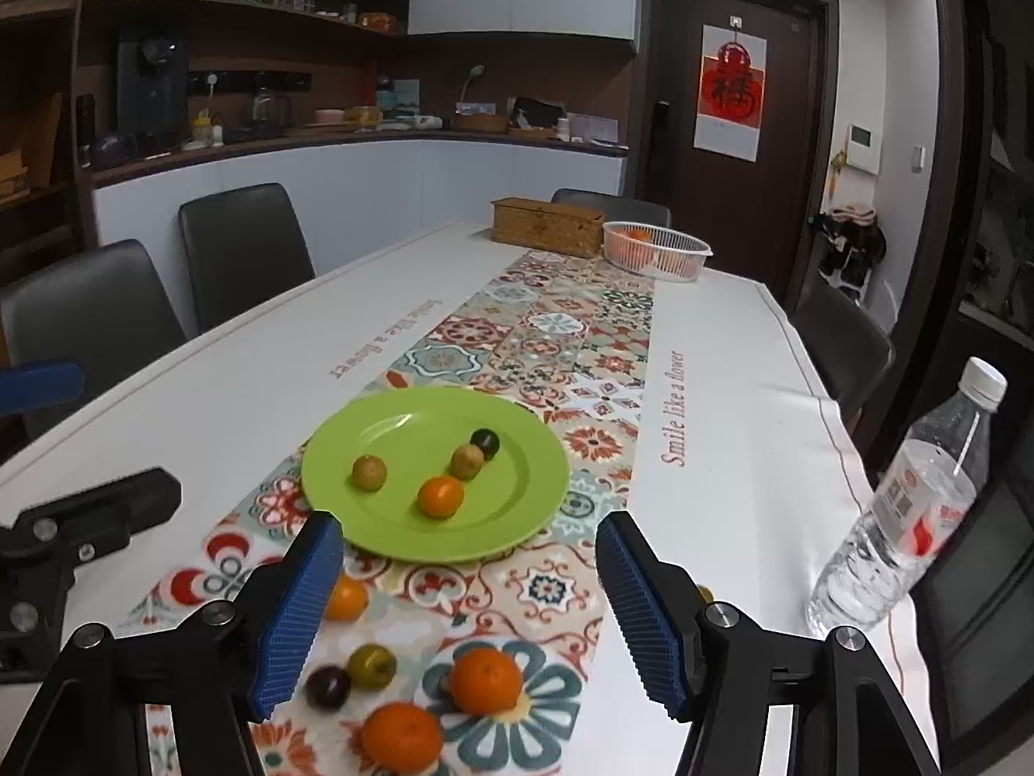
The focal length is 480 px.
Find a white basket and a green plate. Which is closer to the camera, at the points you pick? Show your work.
White basket: pixel (672, 254), depth: about 90.7 cm
Green plate: pixel (417, 427), depth: about 44.6 cm
Depths: 44.6 < 90.7
Closer to the camera: green plate
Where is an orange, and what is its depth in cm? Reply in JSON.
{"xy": [399, 735], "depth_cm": 18.3}
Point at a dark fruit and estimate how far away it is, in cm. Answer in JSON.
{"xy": [326, 690], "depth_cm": 21.1}
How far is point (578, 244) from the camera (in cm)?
103.9
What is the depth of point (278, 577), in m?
0.081
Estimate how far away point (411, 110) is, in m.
2.154
